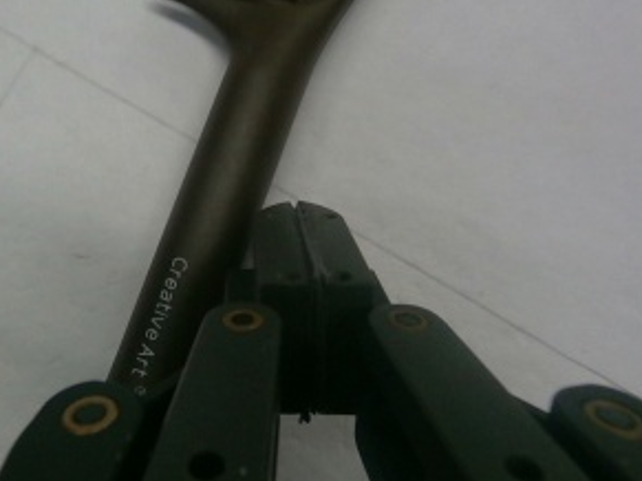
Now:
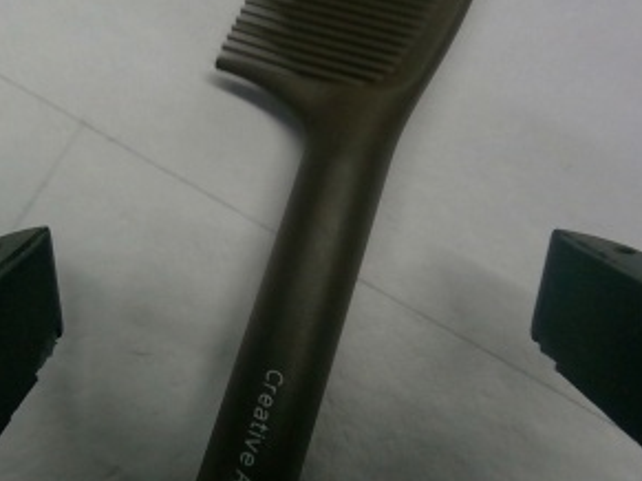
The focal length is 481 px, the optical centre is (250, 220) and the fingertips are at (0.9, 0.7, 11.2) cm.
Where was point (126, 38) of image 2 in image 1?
out of view
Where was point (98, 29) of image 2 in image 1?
out of view
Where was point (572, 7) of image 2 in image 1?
out of view
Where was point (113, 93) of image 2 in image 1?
[62, 20]
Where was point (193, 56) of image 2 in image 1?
out of view
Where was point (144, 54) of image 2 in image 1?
out of view
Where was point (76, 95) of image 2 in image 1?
[29, 24]
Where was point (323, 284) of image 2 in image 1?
[231, 181]
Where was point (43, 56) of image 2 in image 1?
out of view
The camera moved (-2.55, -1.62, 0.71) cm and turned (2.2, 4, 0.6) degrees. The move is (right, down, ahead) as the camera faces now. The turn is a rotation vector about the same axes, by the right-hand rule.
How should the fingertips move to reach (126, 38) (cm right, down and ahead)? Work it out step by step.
Match in image 1: out of view, so can't triangulate
Estimated depth ≈ 12.0 cm
Right of the camera = (x − centre x) × depth ÷ focal length = (126 − 250) × 12.0 ÷ 481 = -3.1 cm
Down from the camera = (y − centre y) × depth ÷ focal length = (38 − 220) × 12.0 ÷ 481 = -4.5 cm
From the fingertips = (right, down, depth) − fingertips = (-3.1, -4.5, 12.0) − (0.9, 0.7, 11.2) = (-4.0, -5.2, 0.8) cm
Would closing now pinch that exact spot? no
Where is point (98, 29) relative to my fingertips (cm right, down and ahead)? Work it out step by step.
Match in image 1: out of view, so can't triangulate
Estimated depth ≈ 12.0 cm
Right of the camera = (x − centre x) × depth ÷ focal length = (98 − 250) × 12.0 ÷ 481 = -3.8 cm
Down from the camera = (y − centre y) × depth ÷ focal length = (29 − 220) × 12.0 ÷ 481 = -4.8 cm
From the fingertips = (right, down, depth) − fingertips = (-3.8, -4.8, 12.0) − (0.9, 0.7, 11.2) = (-4.7, -5.5, 0.8) cm
Would closing now pinch that exact spot? no
